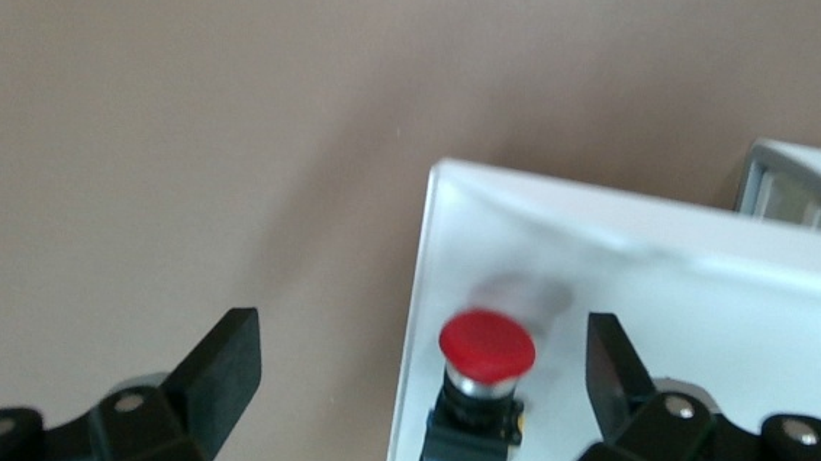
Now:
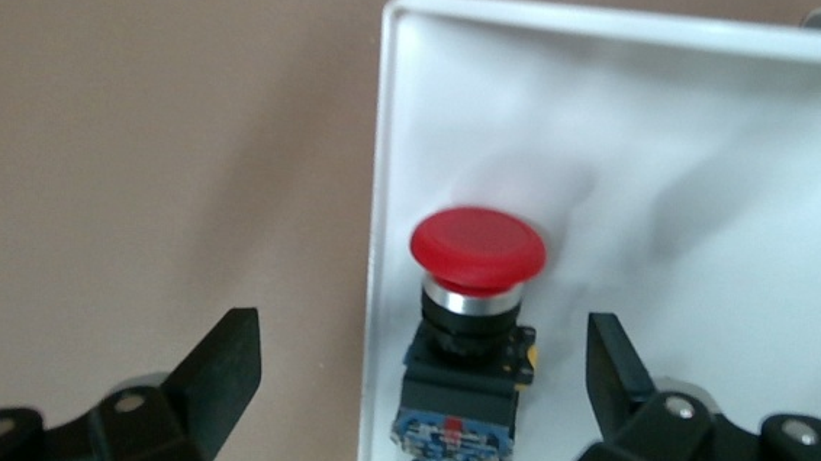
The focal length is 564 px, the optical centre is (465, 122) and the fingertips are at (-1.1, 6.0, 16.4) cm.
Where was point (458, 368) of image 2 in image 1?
[467, 432]
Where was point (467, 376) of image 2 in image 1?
[474, 437]
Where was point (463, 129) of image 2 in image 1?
[481, 257]
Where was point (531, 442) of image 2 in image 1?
out of view
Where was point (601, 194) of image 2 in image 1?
[577, 309]
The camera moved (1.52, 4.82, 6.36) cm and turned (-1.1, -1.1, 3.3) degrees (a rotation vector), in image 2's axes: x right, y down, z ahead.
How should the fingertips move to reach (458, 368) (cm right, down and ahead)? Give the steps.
Match in image 1: (467, 432)
Lens distortion: small
Without the rotation = (467, 432) rotated by (1.1, 1.1, -3.3) degrees = (495, 417)
Parallax in y = 417 - 368 = 49 px
Pixels from centre = 417 - 122 = 295 px
Depth = (focal length * move down - pixels from centre * move ahead) / parallax = (564 * 4.82 - 295 * 6.36) / 49 = (2718.48 - 1876.2) / 49 = 842.28 / 49 = 17.2 cm
Right of the camera = (x - centre x) * depth / focal length = (458 - 465) * 17.2 / 564 = -0.2 cm
Down from the camera = (y - centre y) * depth / focal length = (368 - 122) * 17.2 / 564 = 7.5 cm
Offset = (right, down, depth) - fingertips = (-0.2, 7.5, 17.2) - (-1.1, 6.0, 16.4) = (0.9, 1.5, 0.8) cm
Between the fingers? maybe
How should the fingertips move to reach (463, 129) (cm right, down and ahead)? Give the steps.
Match in image 1: (481, 257)
Lens distortion: small
Without the rotation = (481, 257) rotated by (1.1, 1.1, -3.3) degrees = (499, 244)
Parallax in y = 244 - 129 = 115 px
Pixels from centre = 244 - 122 = 122 px
Depth = (focal length * move down - pixels from centre * move ahead) / parallax = (564 * 4.82 - 122 * 6.36) / 115 = (2718.48 - 775.92) / 115 = 1942.56 / 115 = 16.9 cm
Right of the camera = (x - centre x) * depth / focal length = (463 - 465) * 16.9 / 564 = -0.1 cm
Down from the camera = (y - centre y) * depth / focal length = (129 - 122) * 16.9 / 564 = 0.2 cm
Offset = (right, down, depth) - fingertips = (-0.1, 0.2, 16.9) - (-1.1, 6.0, 16.4) = (1.0, -5.8, 0.5) cm
Between the fingers? no
